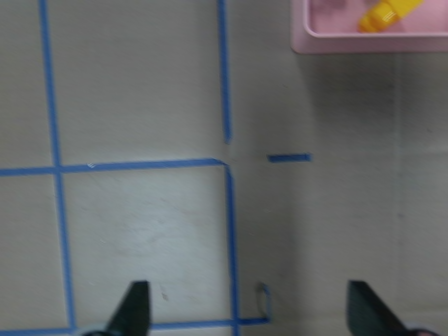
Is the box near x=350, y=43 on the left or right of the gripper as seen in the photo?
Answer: Right
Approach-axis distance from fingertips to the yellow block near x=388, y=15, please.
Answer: 262mm
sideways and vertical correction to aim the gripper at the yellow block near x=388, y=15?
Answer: Right 184mm; up 217mm
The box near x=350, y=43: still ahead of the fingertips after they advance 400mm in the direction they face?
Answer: No
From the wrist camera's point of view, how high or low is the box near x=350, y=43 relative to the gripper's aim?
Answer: Up 184mm
